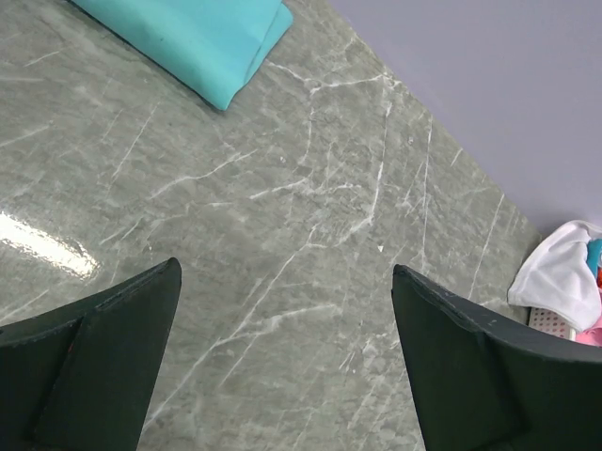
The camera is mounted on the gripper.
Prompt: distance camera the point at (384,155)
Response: around 53cm

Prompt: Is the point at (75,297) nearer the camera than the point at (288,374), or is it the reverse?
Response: the point at (75,297)

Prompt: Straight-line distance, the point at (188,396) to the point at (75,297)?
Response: around 12cm

